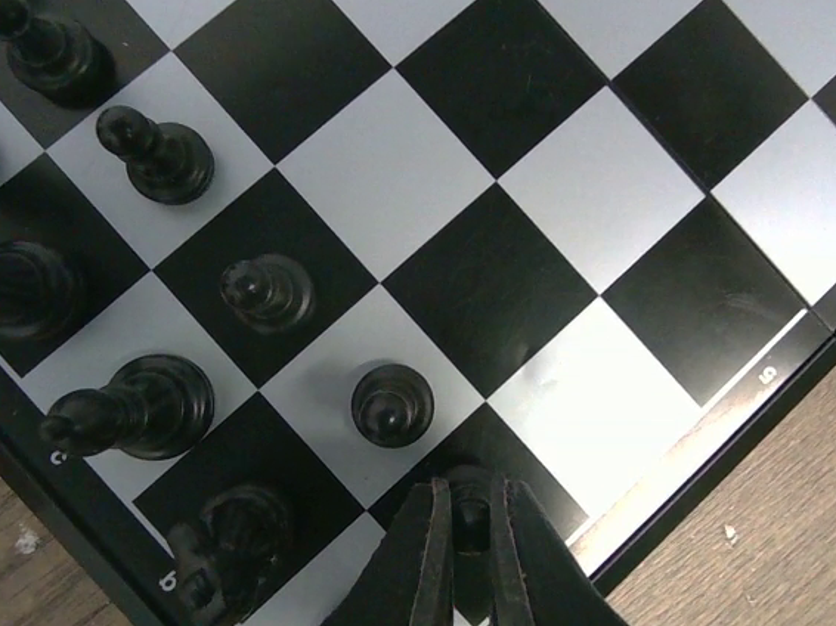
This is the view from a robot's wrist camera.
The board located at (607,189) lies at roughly 12 centimetres from the camera.
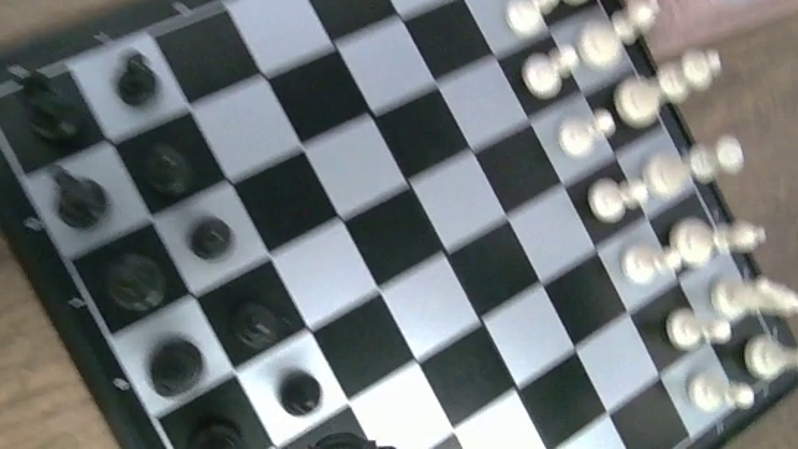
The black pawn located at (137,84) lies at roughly 20 centimetres from the camera.
